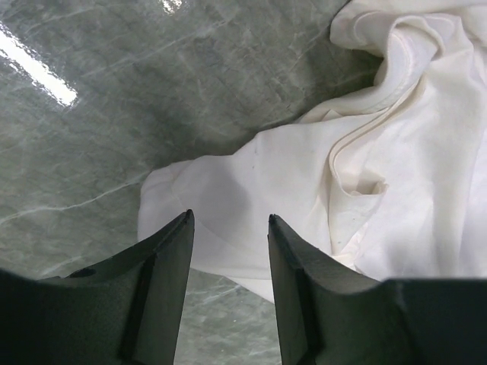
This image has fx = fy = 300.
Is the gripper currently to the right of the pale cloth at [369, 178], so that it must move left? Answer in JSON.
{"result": false}
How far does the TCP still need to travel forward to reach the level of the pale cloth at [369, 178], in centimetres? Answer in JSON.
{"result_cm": 7.9}
